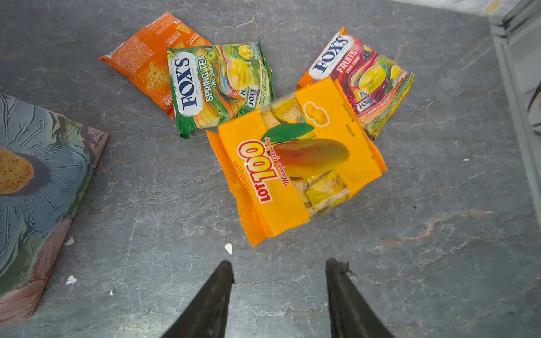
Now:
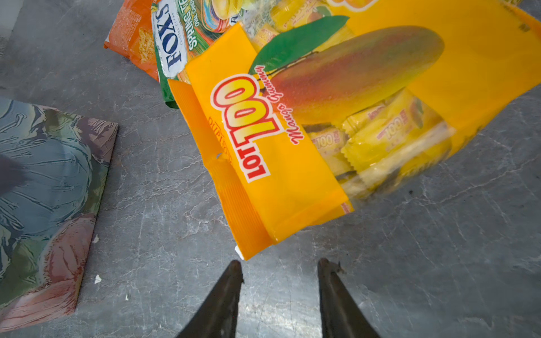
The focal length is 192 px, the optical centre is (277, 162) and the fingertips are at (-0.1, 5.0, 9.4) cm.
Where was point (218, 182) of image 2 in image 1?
[238, 201]
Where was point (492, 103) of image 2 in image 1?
[362, 183]
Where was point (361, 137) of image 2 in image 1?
[315, 187]
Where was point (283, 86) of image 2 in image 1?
[280, 153]
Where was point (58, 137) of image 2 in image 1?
[68, 143]
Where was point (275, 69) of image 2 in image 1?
[276, 142]
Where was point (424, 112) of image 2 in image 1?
[341, 181]
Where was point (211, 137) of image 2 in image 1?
[233, 172]
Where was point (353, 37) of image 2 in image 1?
[315, 138]
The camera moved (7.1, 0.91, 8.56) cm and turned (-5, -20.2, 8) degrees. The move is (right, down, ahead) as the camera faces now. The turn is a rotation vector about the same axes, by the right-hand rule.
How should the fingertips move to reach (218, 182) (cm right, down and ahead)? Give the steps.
Match in image 1: (238, 201)
Lens distortion: small
With the camera's turn undone = (238, 201) rotated by (5, 20.2, -8) degrees = (311, 184)
Shift in x = 311 - 218 = 93 px
Pixels from centre = 311 - 277 = 34 px
Depth = (focal length * move right - pixels from centre * move ahead) / shift = (192 * 7.1 - 34 * 8.56) / 93 = (1363.2 - 291.04) / 93 = 1072.16 / 93 = 11.5 cm
Right of the camera = (x - centre x) * depth / focal length = (218 - 277) * 11.5 / 192 = -3.5 cm
Down from the camera = (y - centre y) * depth / focal length = (182 - 162) * 11.5 / 192 = 1.2 cm
From the fingertips = (right, down, depth) - fingertips = (-3.5, 1.2, 11.5) - (-0.1, 5.0, 9.4) = (-3.4, -3.8, 2.1) cm
Would the fingertips close on that exact spot? no
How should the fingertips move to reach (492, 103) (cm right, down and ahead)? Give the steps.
Match in image 1: (362, 183)
Lens distortion: small, but non-square pixels can throw off triangulation
Estimated depth ≈ 7.8 cm
Right of the camera ≈ 8.8 cm
Down from the camera ≈ -2.2 cm
From the fingertips = (right, down, depth) - fingertips = (8.8, -2.2, 7.8) - (-0.1, 5.0, 9.4) = (8.9, -7.2, -1.6) cm
Would the fingertips close on that exact spot? no
